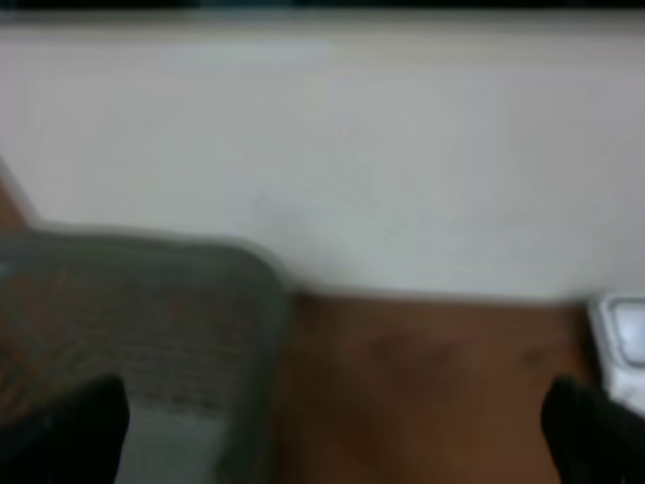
> The grey basket at pixel (40, 311): left or right of the hand?
Left
> Along the gripper's forward direction, how far do the fingertips have left to the grey basket at pixel (40, 311)?
26.5 cm
